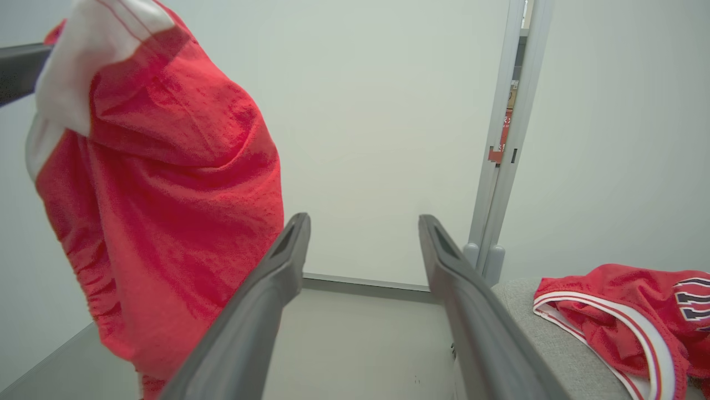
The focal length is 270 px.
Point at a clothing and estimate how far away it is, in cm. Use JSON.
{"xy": [632, 310], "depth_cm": 26.4}
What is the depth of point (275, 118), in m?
0.705
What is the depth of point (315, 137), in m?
0.706
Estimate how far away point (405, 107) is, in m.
0.646
